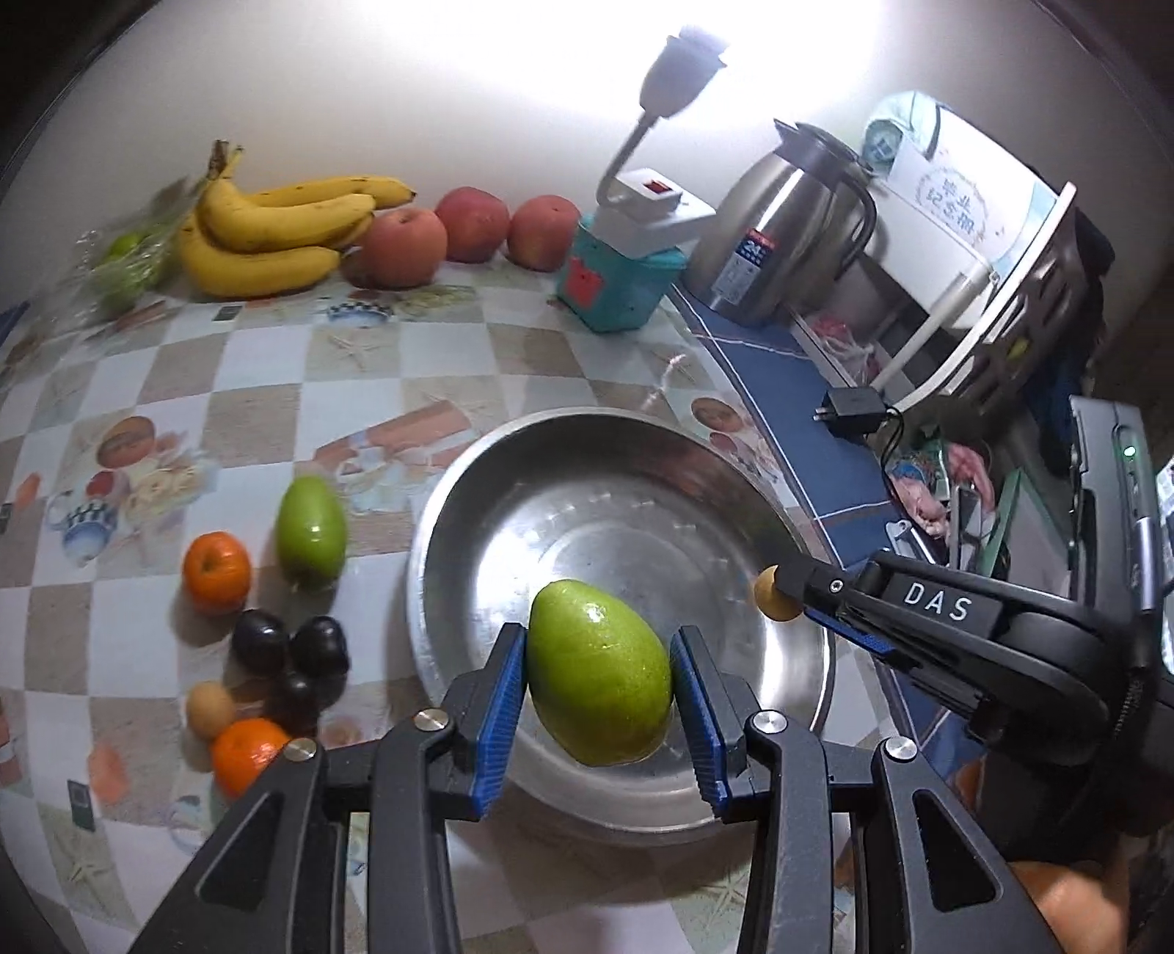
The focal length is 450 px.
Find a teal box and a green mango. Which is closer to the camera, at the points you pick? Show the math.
Teal box: pixel (621, 283), depth ≈ 32.4 cm
Green mango: pixel (599, 683), depth ≈ 9.6 cm
Comparison: 9.6 < 32.4
Answer: green mango
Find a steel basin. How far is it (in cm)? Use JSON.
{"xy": [514, 470], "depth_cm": 23.8}
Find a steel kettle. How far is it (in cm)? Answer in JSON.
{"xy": [786, 235], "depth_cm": 40.4}
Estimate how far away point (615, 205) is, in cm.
24.8
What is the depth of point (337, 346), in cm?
25.6
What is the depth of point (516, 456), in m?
0.237
